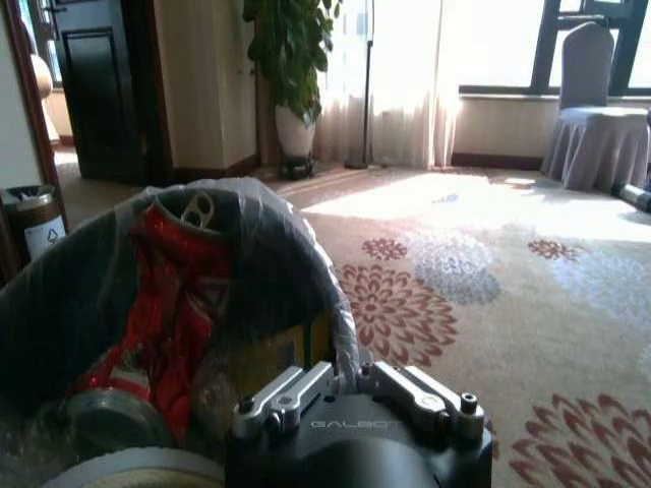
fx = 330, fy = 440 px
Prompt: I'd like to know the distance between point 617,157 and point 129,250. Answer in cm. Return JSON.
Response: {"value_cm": 303.2}

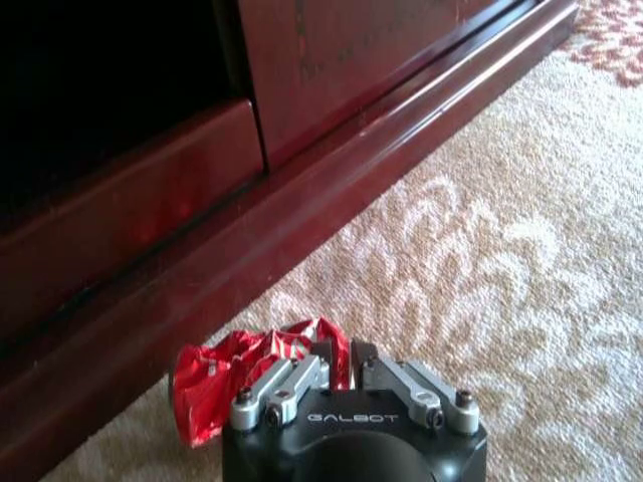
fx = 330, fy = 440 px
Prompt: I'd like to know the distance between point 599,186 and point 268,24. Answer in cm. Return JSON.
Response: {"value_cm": 34.4}

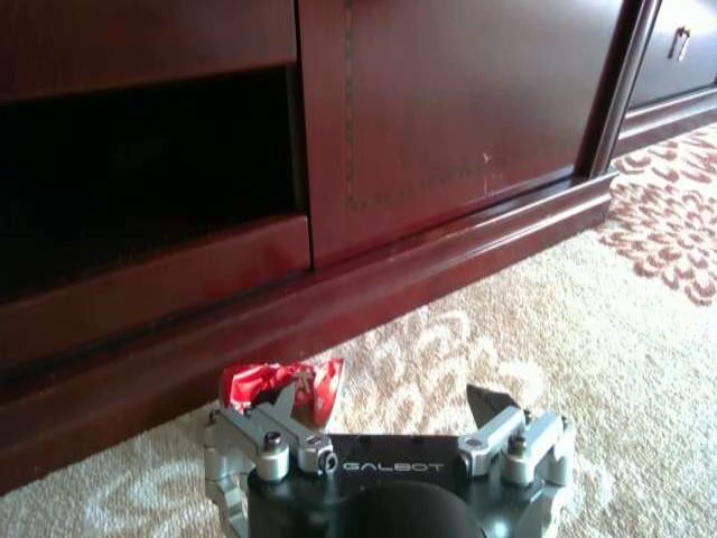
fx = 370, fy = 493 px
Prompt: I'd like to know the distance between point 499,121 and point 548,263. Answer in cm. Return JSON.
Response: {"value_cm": 19.0}

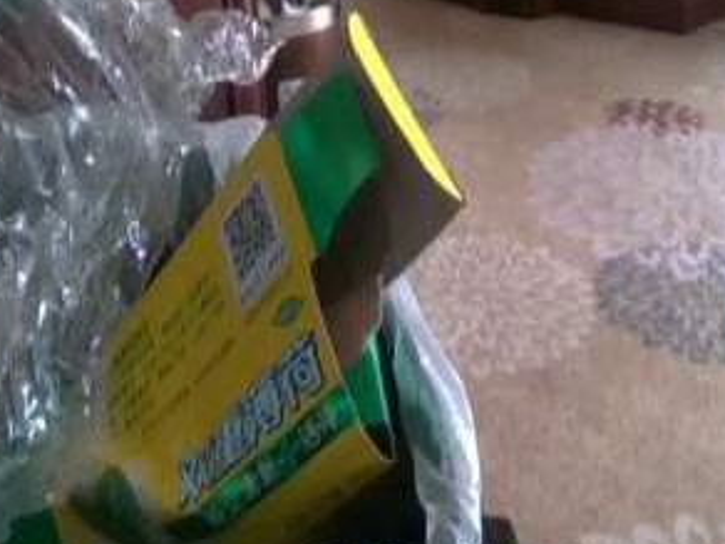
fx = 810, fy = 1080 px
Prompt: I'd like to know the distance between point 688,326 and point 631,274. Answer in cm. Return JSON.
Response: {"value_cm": 13.0}

